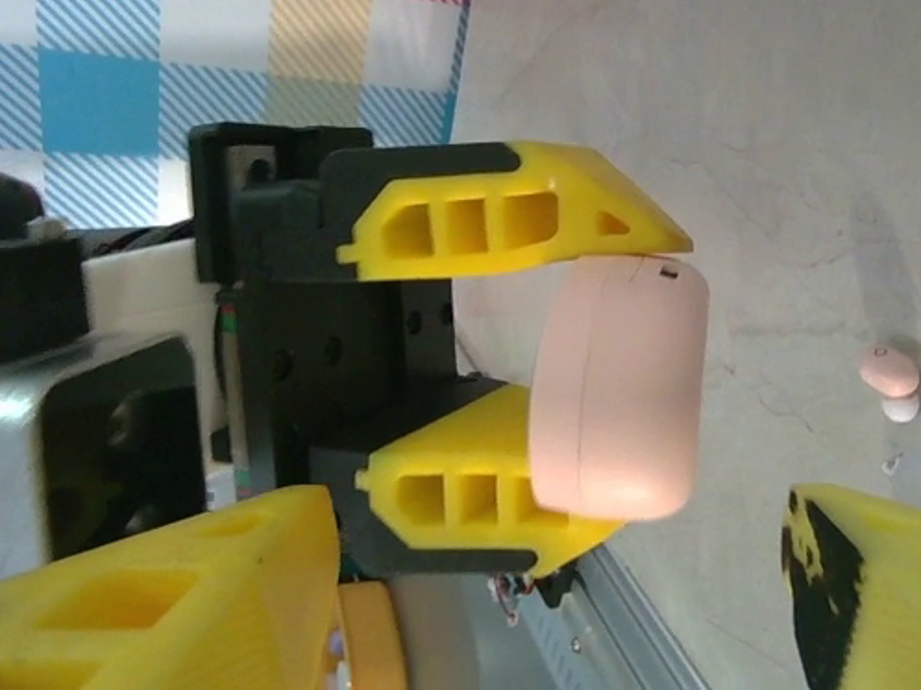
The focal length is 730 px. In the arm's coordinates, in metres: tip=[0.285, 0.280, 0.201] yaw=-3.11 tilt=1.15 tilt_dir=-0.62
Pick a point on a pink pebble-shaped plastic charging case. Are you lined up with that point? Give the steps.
Pink pebble-shaped plastic charging case: at (620, 385)
Spot straight below the gripper: right of the image
Gap right in the image: about -0.017 m
Gap up in the image: about 0.016 m
Image right, in the arm's axes = (cos(yaw), sin(yaw)) = (cos(-3.11), sin(-3.11)) = (-1.000, -0.032)
Image up, in the arm's axes = (-sin(yaw), cos(yaw)) = (0.032, -1.000)
Move = gap right * image right + gap up * image up = -0.017 * (-1.000, -0.032) + 0.016 * (0.032, -1.000) = (0.018, -0.015) m
New position = tip + move = (0.285, 0.280) + (0.018, -0.015) = (0.303, 0.265) m
Length of the move = sqrt(0.018^2 + (-0.015)^2) = 0.023 m
Lined up (within 0.02 m)? 0.023 >= 0.02, so no
